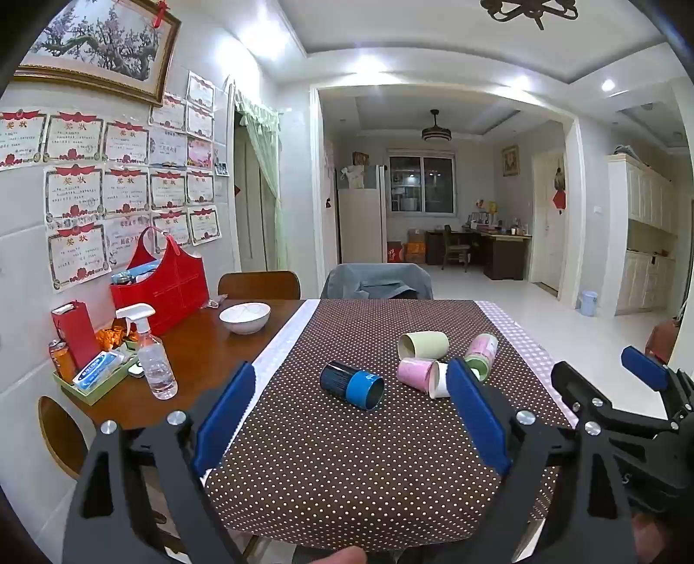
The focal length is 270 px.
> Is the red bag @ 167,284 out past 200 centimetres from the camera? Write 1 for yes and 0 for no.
0
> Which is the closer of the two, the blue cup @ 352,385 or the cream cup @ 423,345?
That would be the blue cup.
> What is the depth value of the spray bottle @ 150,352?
Roughly 43.6 centimetres from the viewpoint.
